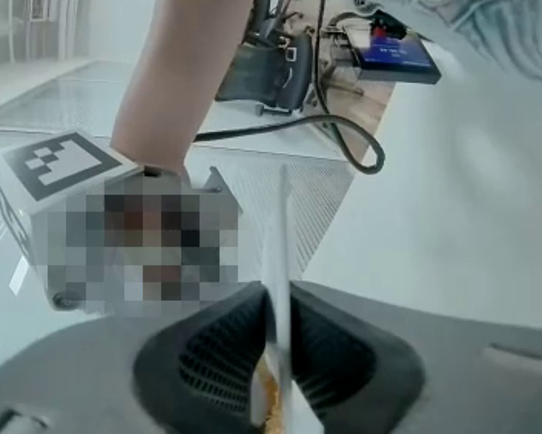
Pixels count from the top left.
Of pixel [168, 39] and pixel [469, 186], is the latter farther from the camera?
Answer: Yes
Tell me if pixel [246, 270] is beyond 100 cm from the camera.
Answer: No
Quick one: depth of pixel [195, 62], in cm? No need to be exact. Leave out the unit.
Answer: 15
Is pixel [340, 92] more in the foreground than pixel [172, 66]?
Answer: No
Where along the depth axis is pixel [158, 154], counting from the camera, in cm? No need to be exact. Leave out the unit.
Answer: 16
